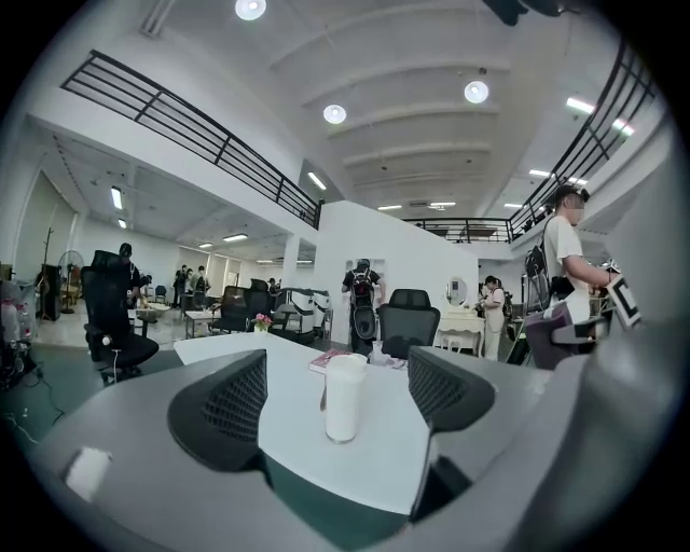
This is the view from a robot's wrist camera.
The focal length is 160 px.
The point at (401, 167) has a depth from the camera of 5.80 m.
The Euclidean distance from the point at (369, 126) to the point at (449, 279) measures 5.41 m.
The estimated distance from the point at (307, 382) to the point at (211, 215) is 4.35 m.
